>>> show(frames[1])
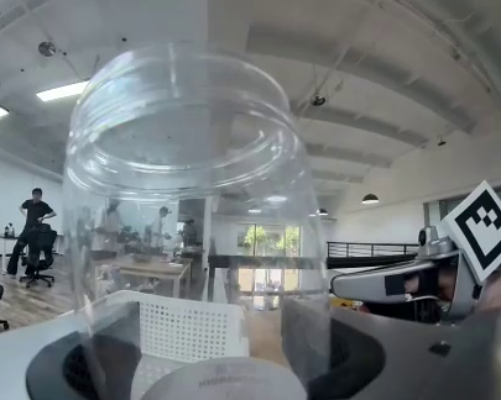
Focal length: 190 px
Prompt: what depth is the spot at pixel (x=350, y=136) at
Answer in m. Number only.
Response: 4.60

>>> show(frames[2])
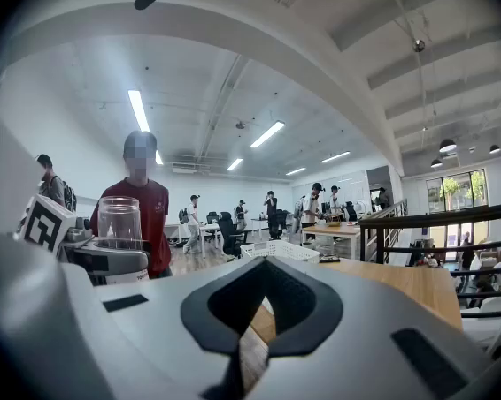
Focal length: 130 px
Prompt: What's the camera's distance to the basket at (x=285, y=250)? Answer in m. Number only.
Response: 0.71

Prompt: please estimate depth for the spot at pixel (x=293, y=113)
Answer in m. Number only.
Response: 2.96

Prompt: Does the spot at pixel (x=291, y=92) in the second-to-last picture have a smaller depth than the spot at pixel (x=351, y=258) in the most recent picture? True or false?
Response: False

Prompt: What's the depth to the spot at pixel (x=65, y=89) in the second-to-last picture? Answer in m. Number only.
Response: 1.38

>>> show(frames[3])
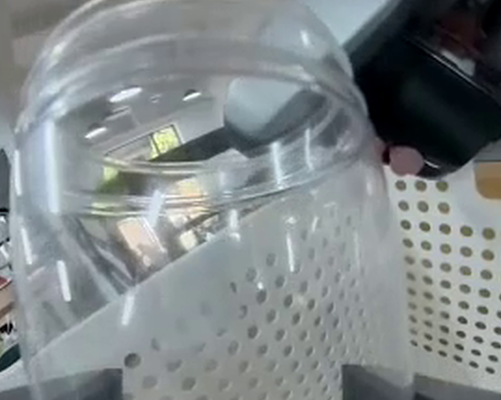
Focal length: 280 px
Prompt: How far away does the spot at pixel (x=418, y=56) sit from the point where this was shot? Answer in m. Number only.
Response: 0.09

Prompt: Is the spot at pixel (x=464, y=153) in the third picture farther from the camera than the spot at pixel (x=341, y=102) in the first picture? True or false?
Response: False

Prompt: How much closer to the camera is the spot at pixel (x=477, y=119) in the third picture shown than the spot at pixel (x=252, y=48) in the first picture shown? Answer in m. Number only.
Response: 2.05

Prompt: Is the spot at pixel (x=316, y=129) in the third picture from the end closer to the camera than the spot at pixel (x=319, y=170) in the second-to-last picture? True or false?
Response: True

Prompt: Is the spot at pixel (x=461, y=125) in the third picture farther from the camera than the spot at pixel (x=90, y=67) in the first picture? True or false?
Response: False

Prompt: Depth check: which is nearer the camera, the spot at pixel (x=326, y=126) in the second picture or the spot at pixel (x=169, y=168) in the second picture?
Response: spot at pixel (x=326, y=126) in the second picture

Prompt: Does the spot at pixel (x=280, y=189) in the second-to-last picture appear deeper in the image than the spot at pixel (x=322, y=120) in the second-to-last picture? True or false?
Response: True

